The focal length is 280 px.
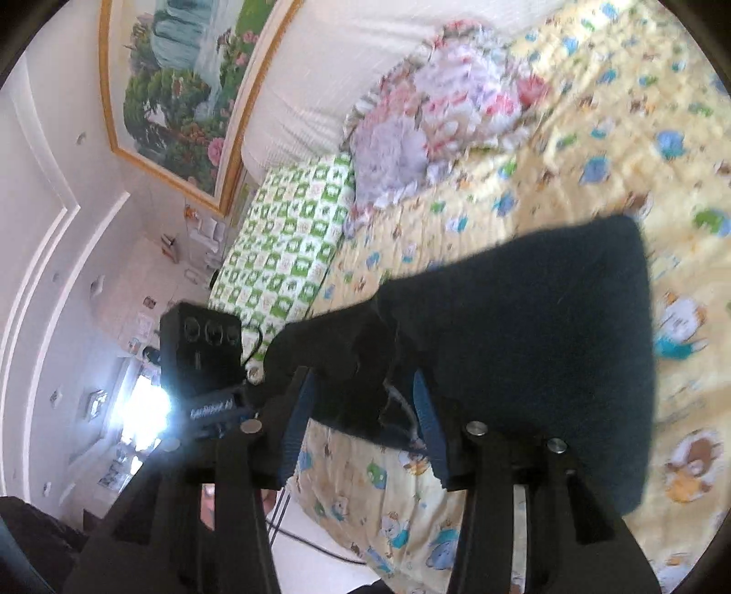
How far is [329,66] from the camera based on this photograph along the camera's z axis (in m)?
0.442

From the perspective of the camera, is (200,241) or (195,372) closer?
(195,372)

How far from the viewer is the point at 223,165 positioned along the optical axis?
3.726 feet

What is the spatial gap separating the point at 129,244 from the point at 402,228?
3117 mm

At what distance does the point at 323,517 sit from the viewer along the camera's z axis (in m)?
0.246

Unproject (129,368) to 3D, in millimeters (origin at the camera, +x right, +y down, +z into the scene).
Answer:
(-3454, 988, 3001)

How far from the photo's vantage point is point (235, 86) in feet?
2.371

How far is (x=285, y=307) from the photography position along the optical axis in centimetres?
55.6

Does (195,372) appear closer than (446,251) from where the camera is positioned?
Yes

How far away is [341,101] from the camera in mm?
522

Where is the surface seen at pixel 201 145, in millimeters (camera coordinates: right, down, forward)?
(-780, -750, 1043)

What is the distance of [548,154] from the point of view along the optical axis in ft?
0.670

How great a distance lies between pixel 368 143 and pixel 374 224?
17.2 centimetres

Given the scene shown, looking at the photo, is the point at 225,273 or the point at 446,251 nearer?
the point at 446,251

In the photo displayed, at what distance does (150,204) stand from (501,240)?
2.523 metres

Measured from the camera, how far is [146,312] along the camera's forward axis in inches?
94.71

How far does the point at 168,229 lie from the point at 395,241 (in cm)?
252.4

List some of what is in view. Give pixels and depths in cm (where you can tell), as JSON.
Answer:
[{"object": "floral pillow", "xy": [434, 114], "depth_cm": 33.9}, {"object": "pants", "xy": [548, 343]}, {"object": "bed", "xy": [570, 160], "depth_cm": 17.3}]
